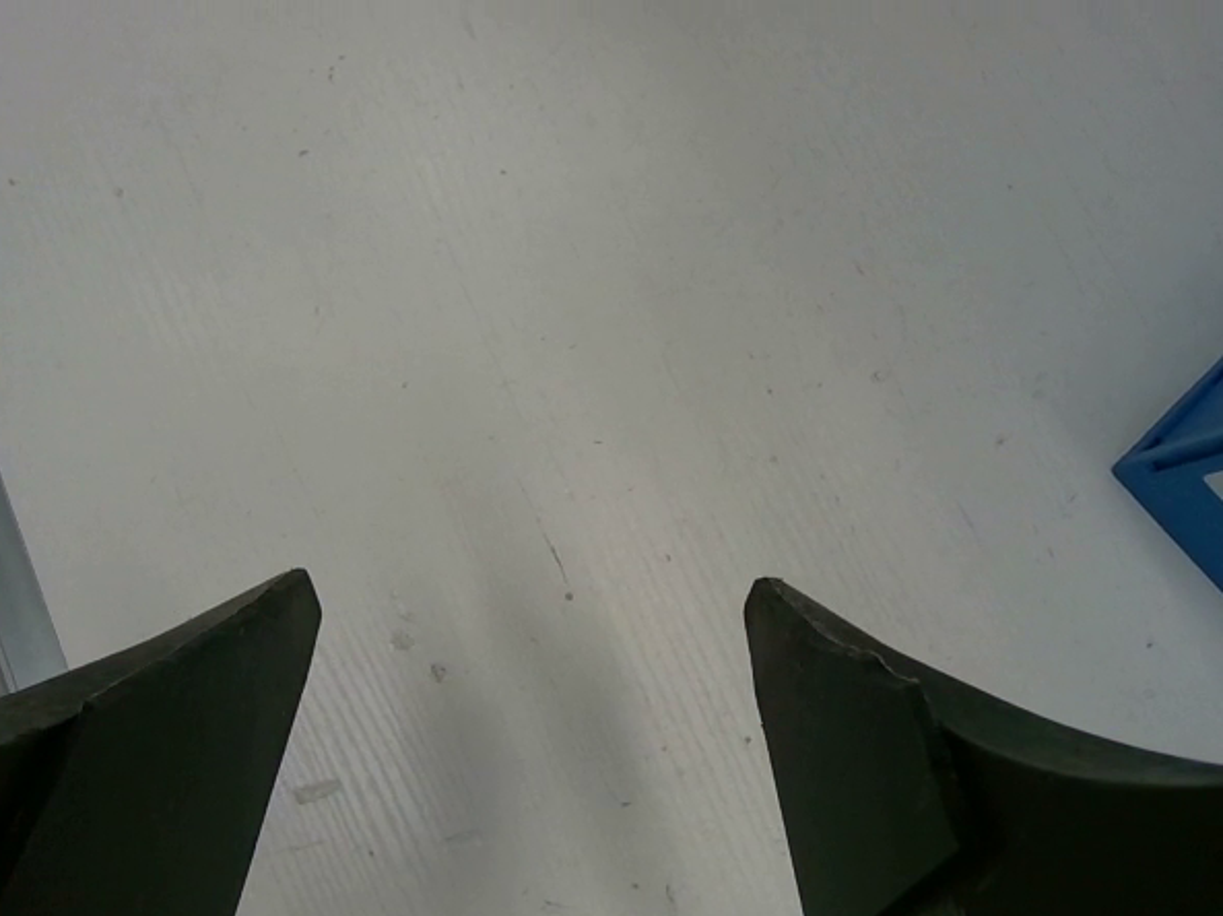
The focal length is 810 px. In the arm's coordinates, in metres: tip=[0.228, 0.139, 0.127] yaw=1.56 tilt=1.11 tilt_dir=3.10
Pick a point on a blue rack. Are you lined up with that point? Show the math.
Blue rack: pixel (1170, 469)
Where the gripper would land if lowered vertically: (526, 636)
Error right in the image ≈ 0.203 m
Error up in the image ≈ 0.051 m
Image right, in the arm's axes = (cos(yaw), sin(yaw)) = (cos(1.56), sin(1.56)) = (0.011, 1.000)
Image up, in the arm's axes = (-sin(yaw), cos(yaw)) = (-1.000, 0.011)
Move = error right × image right + error up × image up = 0.203 × (0.011, 1.000) + 0.051 × (-1.000, 0.011) = (-0.049, 0.204) m
Goal = tip + move = (0.228, 0.139) + (-0.049, 0.204) = (0.179, 0.343) m
Length of the move = √((-0.049)² + 0.204²) = 0.210 m
Lined up (within 0.02 m)? 0.210 ≥ 0.02, so no
